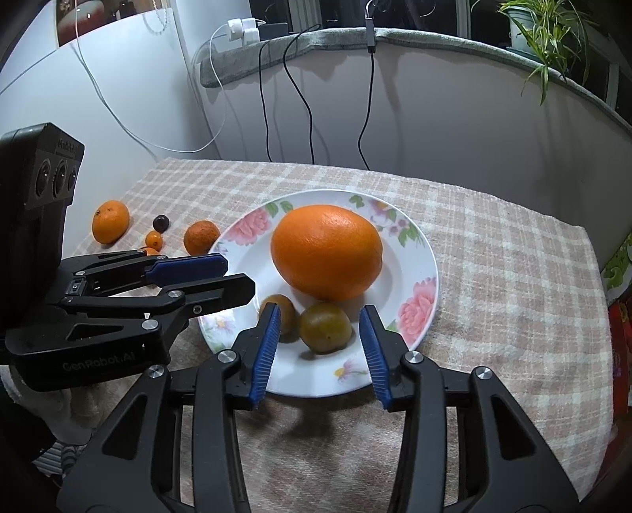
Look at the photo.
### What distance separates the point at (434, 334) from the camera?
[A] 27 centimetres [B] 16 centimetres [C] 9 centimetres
B

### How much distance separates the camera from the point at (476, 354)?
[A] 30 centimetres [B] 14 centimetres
B

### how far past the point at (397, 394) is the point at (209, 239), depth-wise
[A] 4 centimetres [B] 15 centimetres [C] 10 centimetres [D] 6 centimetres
B

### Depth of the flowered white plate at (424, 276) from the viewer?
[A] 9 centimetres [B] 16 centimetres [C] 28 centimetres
B

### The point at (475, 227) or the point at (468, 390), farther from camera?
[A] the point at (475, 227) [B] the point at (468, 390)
A

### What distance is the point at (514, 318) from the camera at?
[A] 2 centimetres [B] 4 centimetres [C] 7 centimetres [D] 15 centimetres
D

